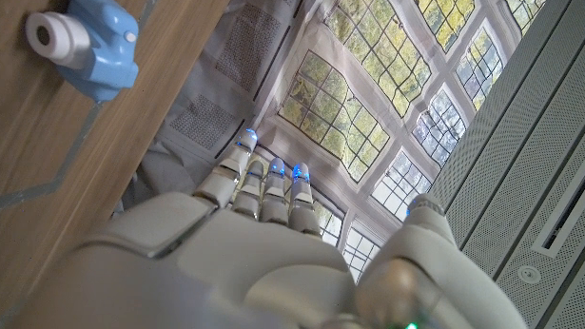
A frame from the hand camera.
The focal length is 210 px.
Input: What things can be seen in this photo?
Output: A robot hand, a blue and white fitting, a wood-look surface, a window-patterned surface and perforated grey panels
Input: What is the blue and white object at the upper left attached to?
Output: A brown wood-look surface
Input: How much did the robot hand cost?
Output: The photo can't show its price.
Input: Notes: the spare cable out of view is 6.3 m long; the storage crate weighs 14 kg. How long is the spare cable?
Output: The spare cable is 6.3 m long, according to the notes.
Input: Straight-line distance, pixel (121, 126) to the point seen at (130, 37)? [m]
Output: roughly 0.233 metres
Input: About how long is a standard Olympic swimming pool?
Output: An Olympic swimming pool is 50 metres long.
